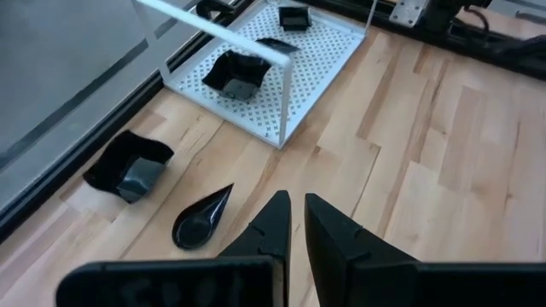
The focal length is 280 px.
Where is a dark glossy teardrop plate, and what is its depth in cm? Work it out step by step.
Location: (198, 220)
Edges: (189, 207), (218, 222)
Size in pixels = √((218 − 189)² + (222 − 207)²) = 33 px
True size ≈ 4.1 cm
Depth = focal length × true size / size in pixels = 280 × 4.1 / 33 = 34.8 cm
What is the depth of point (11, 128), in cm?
146.1
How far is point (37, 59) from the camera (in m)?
1.739
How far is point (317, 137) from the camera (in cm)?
41.7
